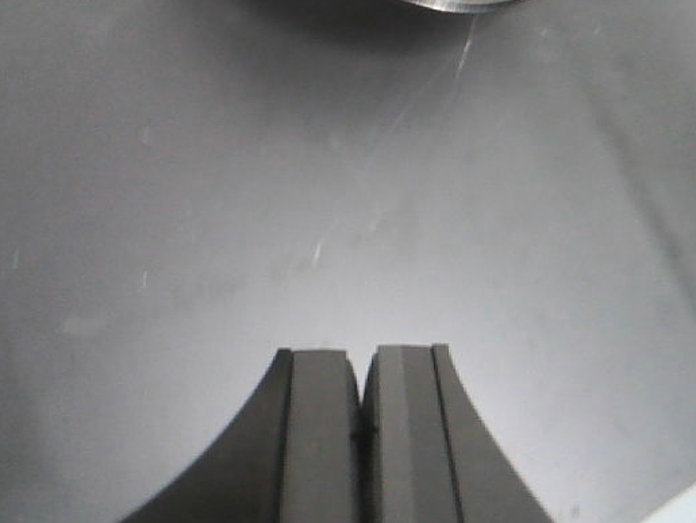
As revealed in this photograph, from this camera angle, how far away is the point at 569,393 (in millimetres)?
328

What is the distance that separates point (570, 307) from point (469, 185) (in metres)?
0.08

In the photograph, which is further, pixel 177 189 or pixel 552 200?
pixel 552 200

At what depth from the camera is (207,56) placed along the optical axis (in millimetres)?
311

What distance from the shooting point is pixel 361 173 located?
0.32 metres

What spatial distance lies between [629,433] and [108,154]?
274 millimetres

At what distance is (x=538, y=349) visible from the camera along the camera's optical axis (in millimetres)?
329

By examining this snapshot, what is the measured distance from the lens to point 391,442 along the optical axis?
0.288ft

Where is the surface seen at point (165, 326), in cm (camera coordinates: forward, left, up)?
(27.3, 7.3, -2.6)

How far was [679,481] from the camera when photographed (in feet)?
1.10

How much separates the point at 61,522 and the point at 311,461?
20.0 cm

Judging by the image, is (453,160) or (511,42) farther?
(511,42)

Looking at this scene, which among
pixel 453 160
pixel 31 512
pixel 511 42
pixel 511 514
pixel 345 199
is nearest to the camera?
pixel 511 514

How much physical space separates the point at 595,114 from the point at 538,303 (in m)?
0.13

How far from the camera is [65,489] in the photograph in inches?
9.78

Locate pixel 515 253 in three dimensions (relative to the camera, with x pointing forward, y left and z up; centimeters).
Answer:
(34.0, -8.5, 0.4)

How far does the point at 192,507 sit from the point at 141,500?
20.0 centimetres

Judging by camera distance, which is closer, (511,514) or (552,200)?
(511,514)

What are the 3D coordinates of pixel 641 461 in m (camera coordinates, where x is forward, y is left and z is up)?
(0.331, -0.141, -0.096)

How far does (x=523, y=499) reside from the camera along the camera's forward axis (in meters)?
0.08

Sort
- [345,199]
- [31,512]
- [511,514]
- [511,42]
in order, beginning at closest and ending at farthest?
[511,514] < [31,512] < [345,199] < [511,42]

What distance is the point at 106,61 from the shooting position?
0.29 meters

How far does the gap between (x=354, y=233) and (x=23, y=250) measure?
13.7 cm
